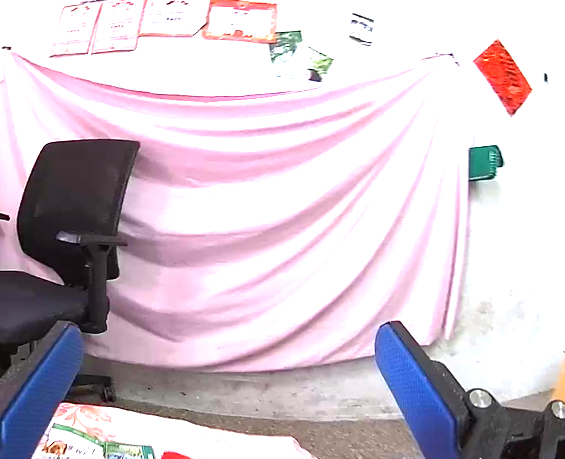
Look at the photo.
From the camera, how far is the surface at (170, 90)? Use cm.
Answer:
108.9 centimetres
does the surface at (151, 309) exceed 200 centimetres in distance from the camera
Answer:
No
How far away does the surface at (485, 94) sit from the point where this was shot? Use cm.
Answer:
126.5 centimetres
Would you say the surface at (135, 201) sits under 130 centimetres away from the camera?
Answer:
Yes
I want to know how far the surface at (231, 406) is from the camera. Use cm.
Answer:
116.6 centimetres
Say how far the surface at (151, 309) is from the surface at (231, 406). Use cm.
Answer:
49.9 centimetres
